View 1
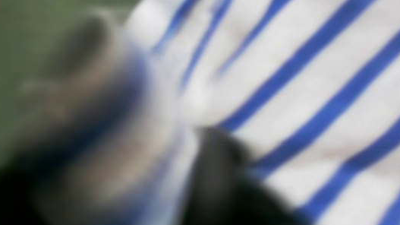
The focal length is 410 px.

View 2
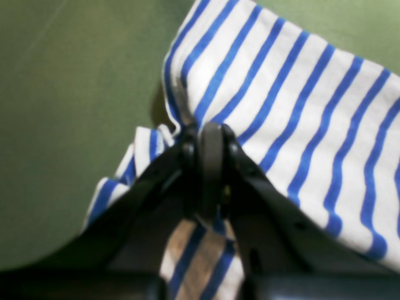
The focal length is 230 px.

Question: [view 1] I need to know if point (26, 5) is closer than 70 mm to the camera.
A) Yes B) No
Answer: B) No

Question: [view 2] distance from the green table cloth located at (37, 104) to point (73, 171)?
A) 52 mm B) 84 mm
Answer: A) 52 mm

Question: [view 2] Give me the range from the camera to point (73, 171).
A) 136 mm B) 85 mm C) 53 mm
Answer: A) 136 mm

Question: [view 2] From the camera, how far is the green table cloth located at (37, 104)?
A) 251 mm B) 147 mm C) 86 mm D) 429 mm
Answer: B) 147 mm

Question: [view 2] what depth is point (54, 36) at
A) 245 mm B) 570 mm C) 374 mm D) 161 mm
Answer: D) 161 mm

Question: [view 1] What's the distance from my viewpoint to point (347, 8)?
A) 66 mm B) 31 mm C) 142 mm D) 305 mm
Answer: C) 142 mm

